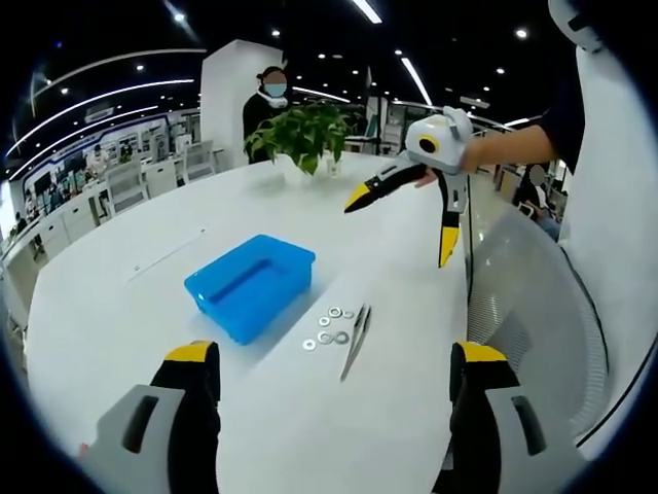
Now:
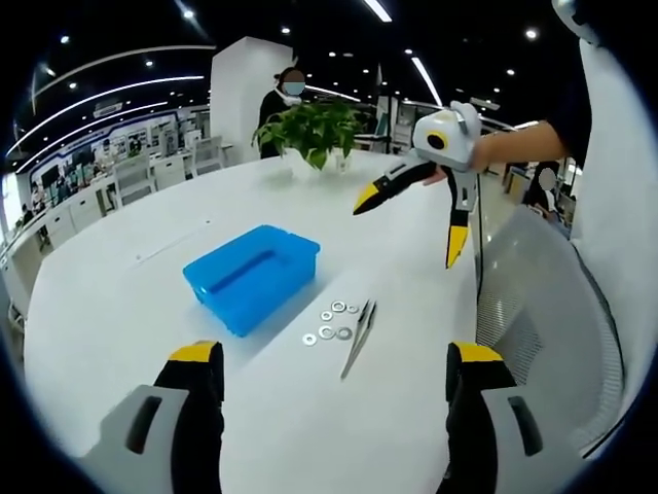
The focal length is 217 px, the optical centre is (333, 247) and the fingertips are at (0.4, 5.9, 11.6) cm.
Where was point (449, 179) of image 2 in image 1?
[440, 181]
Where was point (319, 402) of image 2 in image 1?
[320, 404]
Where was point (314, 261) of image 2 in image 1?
[310, 270]
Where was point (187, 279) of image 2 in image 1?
[188, 290]
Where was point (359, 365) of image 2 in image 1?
[357, 368]
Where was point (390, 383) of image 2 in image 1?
[386, 383]
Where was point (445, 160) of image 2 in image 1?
[436, 163]
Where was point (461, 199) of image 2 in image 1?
[452, 200]
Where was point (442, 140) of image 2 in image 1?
[433, 144]
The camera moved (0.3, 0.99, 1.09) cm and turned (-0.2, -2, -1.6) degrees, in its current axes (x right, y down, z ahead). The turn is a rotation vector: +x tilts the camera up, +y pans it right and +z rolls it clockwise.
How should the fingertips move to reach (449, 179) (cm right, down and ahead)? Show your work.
Match in image 1: (440, 181)
Lens distortion: too large to triangulate
Depth by eye ~ 24.2 cm
Right of the camera ~ 15.0 cm
Down from the camera ~ -8.8 cm
From the fingertips = (right, down, depth) - fingertips = (15.0, -8.8, 24.2) - (0.4, 5.9, 11.6) = (14.6, -14.7, 12.6) cm
Between the fingers? no
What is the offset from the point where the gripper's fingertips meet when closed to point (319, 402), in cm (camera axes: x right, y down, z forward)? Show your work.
Match in image 1: (320, 404)
Lens distortion: too large to triangulate
Depth by eye ~ 16.7 cm
Right of the camera ~ -1.3 cm
Down from the camera ~ 14.7 cm
From the fingertips = (right, down, depth) - fingertips = (-1.3, 14.7, 16.7) - (0.4, 5.9, 11.6) = (-1.7, 8.8, 5.1) cm
Between the fingers? no
